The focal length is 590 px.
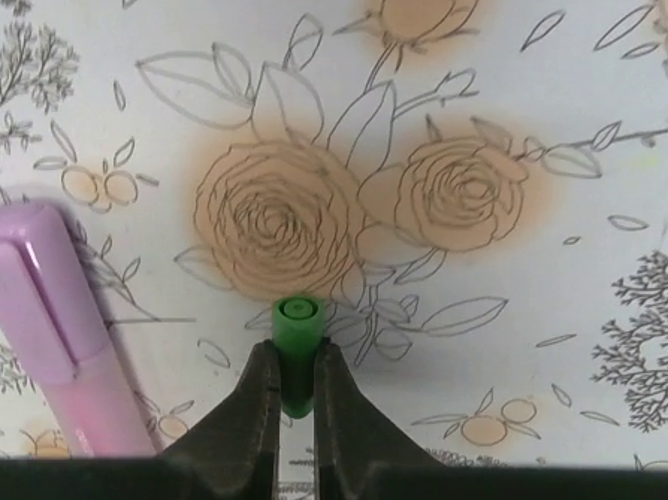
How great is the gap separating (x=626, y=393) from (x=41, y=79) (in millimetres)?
154

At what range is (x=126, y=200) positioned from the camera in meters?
0.138

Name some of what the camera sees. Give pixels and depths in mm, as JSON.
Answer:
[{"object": "small green cap", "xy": [299, 339], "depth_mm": 135}]

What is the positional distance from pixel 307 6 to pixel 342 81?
0.050ft

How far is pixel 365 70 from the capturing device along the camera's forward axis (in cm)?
11.7

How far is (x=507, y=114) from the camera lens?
11.7cm

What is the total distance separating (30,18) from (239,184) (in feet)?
0.180

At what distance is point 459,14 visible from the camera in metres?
0.111

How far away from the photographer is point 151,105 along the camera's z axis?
12.6 centimetres

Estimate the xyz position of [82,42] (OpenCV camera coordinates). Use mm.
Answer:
(-53, -43, 122)

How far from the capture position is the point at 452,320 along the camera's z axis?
14.0 cm

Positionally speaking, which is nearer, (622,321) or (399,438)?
(399,438)

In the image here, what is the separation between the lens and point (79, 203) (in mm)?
140

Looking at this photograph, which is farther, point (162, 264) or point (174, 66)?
point (162, 264)

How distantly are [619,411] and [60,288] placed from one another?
13.9 centimetres

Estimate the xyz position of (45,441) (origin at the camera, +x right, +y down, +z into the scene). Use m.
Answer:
(-0.094, 0.062, 0.182)

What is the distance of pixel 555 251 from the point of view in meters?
0.129

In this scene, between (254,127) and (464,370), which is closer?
(254,127)
